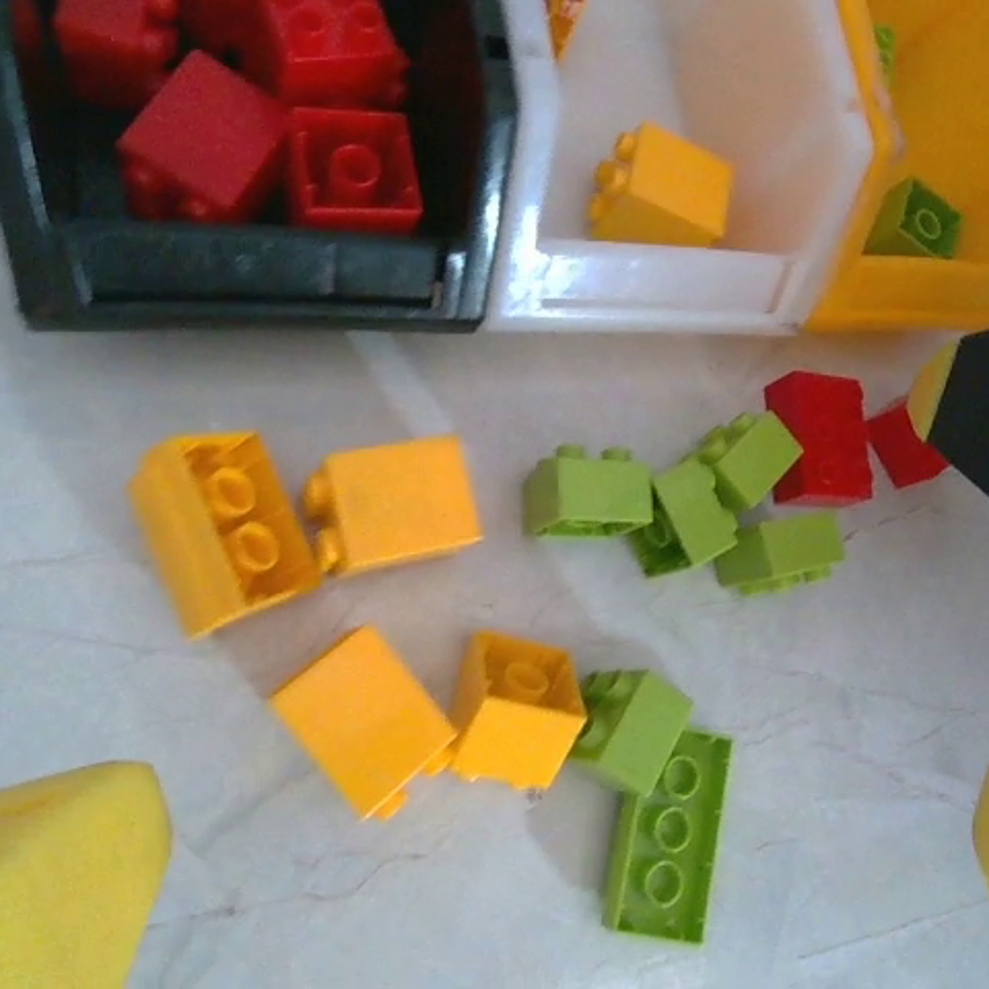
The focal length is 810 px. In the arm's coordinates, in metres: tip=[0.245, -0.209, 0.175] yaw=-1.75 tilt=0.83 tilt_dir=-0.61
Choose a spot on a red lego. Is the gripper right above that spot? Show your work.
Red lego: pixel (200, 153)
Where the gripper would land: (358, 766)
Gap right in the image ≈ -0.055 m
Gap up in the image ≈ 0.158 m
Image right, in the arm's axes = (cos(yaw), sin(yaw)) = (cos(-1.75), sin(-1.75)) = (-0.178, -0.984)
Image up, in the arm's axes = (-sin(yaw), cos(yaw)) = (0.984, -0.178)
Move = gap right · image right + gap up · image up = -0.055 · (-0.178, -0.984) + 0.158 · (0.984, -0.178) = (0.165, 0.026) m
Goal = tip + move = (0.245, -0.209) + (0.165, 0.026) = (0.410, -0.183) m
Distance to move = √(0.165² + 0.026²) = 0.167 m
Lined up (within 0.02 m)? 0.167 ≥ 0.02, so no
